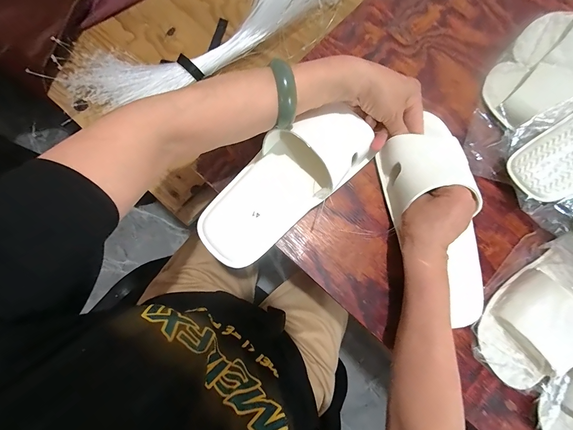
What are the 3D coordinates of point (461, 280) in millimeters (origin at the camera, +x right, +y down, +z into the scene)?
(217, 81, 350)

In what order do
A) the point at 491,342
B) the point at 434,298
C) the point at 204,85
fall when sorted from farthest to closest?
the point at 491,342
the point at 434,298
the point at 204,85

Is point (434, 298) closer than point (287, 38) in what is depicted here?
Yes

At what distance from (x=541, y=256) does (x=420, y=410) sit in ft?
0.851

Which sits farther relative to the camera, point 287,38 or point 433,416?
point 287,38

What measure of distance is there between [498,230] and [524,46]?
0.941 ft

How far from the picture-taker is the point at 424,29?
17.18 inches

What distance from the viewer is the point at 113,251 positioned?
0.975 meters

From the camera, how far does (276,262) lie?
987 millimetres

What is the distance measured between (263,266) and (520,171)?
76.5 centimetres

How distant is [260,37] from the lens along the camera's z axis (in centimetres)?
45.2

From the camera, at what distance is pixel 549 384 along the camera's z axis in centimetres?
31.8

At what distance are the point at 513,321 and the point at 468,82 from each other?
32.9 cm

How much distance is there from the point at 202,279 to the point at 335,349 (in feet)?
0.860

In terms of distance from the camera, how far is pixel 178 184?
16.51 inches

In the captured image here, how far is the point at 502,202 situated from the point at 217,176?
0.386 meters

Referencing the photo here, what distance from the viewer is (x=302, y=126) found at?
0.321 metres

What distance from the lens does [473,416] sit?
327 millimetres

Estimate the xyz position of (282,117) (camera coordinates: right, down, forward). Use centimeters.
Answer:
(-0.5, -10.3, 29.8)

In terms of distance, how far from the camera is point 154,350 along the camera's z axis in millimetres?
224

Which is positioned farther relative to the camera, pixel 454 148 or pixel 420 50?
pixel 420 50

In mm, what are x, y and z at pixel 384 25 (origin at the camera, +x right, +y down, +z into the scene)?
(149, -289, 431)

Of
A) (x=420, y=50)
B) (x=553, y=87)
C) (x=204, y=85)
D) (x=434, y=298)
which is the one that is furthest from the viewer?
(x=420, y=50)
